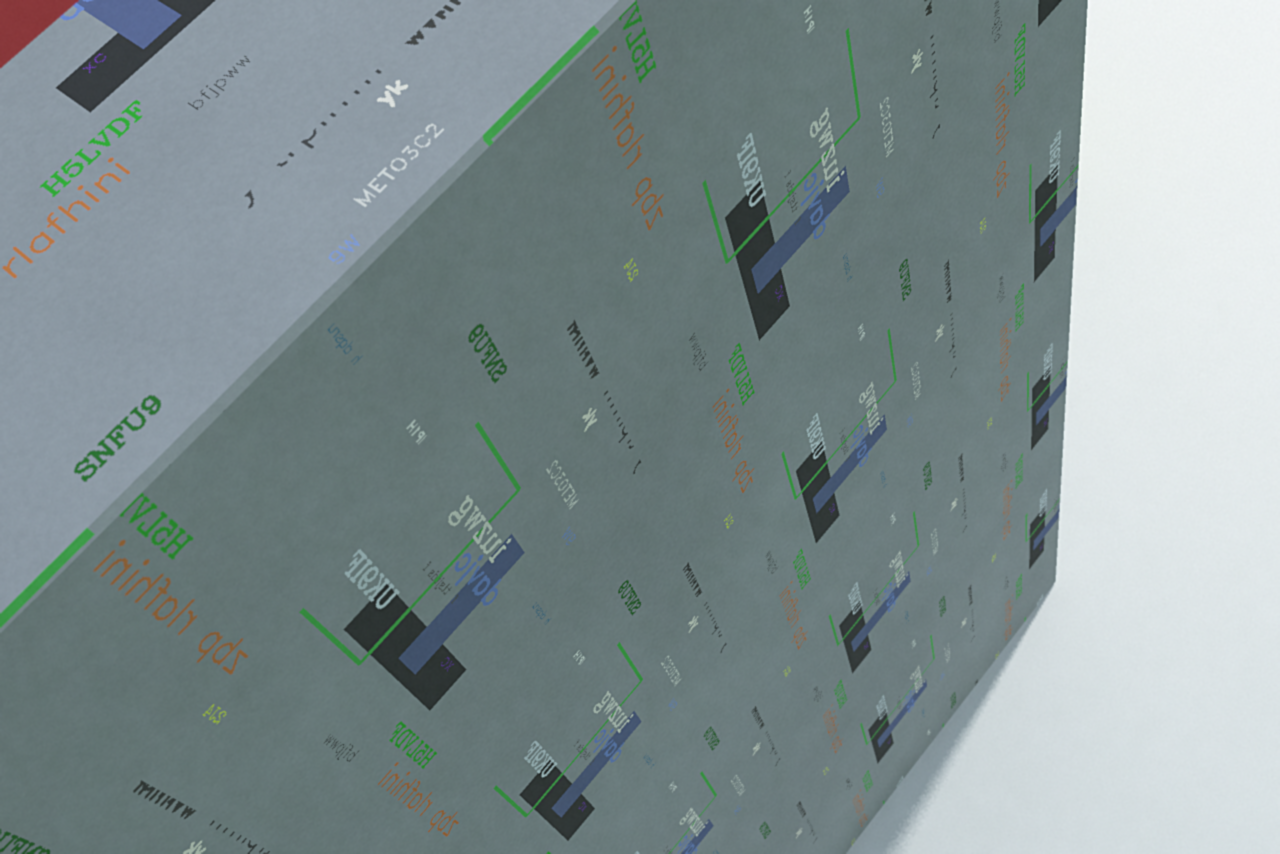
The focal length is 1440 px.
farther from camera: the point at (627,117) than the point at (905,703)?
No.
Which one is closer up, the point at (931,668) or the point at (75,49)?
The point at (75,49) is closer.
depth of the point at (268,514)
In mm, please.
Roughly 138 millimetres from the viewpoint.
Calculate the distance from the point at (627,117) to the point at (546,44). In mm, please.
approx 13 millimetres
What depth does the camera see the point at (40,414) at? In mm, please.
I'd estimate 130 millimetres.
